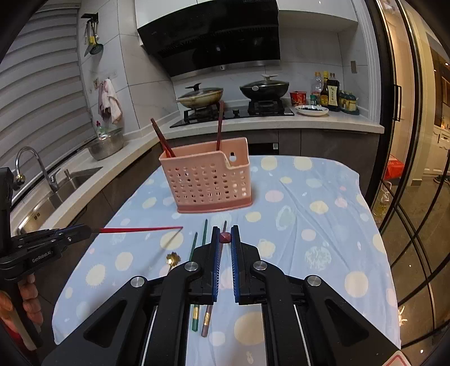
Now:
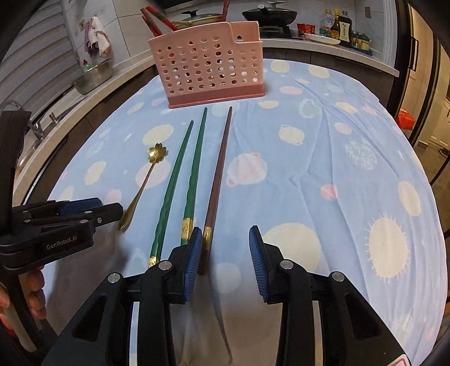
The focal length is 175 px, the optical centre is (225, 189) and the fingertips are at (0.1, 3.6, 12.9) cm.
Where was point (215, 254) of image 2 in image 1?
[211, 326]
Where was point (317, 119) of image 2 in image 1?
[289, 229]
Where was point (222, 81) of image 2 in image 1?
[218, 197]
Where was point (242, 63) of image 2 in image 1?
[233, 183]
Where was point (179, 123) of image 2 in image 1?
[187, 232]
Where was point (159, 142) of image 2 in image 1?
[174, 251]
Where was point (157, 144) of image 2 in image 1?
[173, 253]
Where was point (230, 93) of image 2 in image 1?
[225, 205]
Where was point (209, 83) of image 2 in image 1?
[208, 199]
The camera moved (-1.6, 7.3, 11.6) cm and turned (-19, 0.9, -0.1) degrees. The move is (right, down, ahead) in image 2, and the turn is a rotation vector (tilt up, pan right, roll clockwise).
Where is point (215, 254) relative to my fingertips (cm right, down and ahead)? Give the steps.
In image 1: (211, 326)
Lens distortion: too large to triangulate
Estimated depth ≈ 13.2 cm
Right of the camera ≈ -0.8 cm
Down from the camera ≈ 5.1 cm
From the fingertips = (right, down, depth) − fingertips = (-0.8, 5.1, 13.2) − (0.1, 3.6, 12.9) = (-0.9, 1.5, 0.3) cm
Between the fingers? maybe
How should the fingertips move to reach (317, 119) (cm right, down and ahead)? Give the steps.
In image 1: (289, 229)
Lens distortion: too large to triangulate
Estimated depth ≈ 21.8 cm
Right of the camera ≈ 13.6 cm
Down from the camera ≈ -10.3 cm
From the fingertips = (right, down, depth) − fingertips = (13.6, -10.3, 21.8) − (0.1, 3.6, 12.9) = (13.5, -13.9, 8.9) cm
Between the fingers? no
